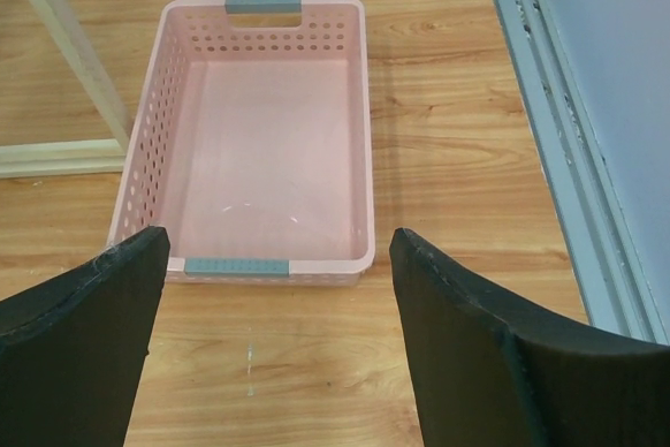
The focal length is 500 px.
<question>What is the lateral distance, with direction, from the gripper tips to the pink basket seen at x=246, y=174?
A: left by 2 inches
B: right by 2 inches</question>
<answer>A</answer>
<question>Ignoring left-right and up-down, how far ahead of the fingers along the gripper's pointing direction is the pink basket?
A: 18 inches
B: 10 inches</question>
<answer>B</answer>
